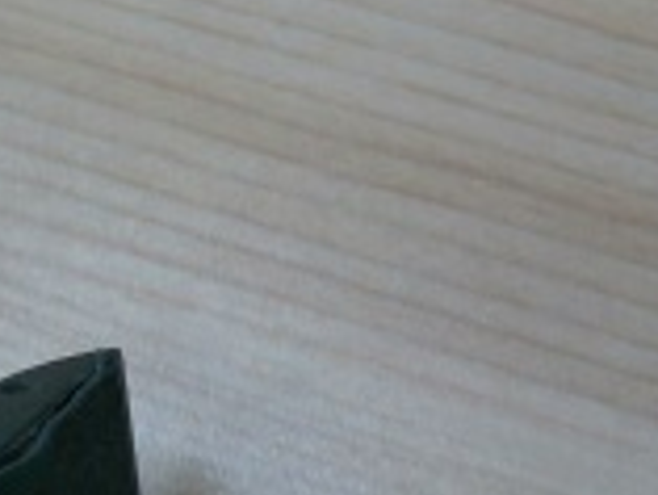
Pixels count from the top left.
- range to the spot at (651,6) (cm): 12.9
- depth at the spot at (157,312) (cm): 11.4
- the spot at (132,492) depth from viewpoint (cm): 9.2
